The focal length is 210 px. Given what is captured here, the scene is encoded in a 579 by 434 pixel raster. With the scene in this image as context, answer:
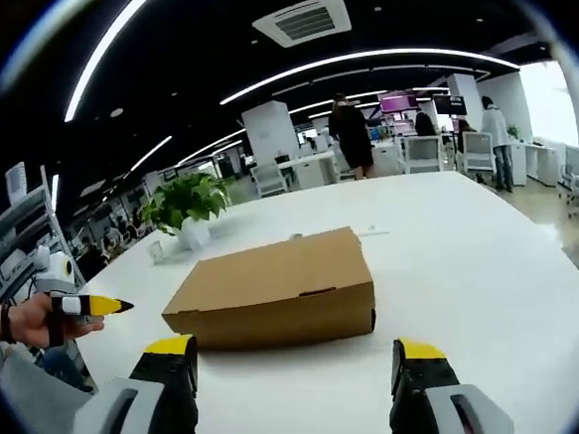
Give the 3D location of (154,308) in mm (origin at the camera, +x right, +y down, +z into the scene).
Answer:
(-358, 227, 430)

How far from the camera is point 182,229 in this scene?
0.746m

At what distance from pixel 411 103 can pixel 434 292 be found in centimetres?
342.6

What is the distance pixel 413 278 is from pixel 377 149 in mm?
2873

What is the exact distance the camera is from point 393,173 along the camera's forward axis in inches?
107.90

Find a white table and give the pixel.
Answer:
[482, 265]

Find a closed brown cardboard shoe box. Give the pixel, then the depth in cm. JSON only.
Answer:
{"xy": [275, 295], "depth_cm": 22.4}

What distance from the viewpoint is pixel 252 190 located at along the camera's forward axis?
5.256 meters

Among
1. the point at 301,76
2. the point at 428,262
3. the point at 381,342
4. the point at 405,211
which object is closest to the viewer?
the point at 381,342

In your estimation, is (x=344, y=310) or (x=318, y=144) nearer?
(x=344, y=310)

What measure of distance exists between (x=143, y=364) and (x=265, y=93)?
18.901 feet

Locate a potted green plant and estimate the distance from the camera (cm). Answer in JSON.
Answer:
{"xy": [189, 206], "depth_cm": 70.9}

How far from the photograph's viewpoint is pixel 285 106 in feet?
18.459

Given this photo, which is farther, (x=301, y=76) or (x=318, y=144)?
(x=318, y=144)

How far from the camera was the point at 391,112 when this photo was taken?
2.740 meters

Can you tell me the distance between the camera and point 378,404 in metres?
0.132

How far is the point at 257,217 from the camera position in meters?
0.892

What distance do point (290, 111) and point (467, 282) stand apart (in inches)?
262.53

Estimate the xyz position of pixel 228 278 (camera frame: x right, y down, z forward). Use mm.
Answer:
(-90, 90, 292)

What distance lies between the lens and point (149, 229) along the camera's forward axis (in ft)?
14.689
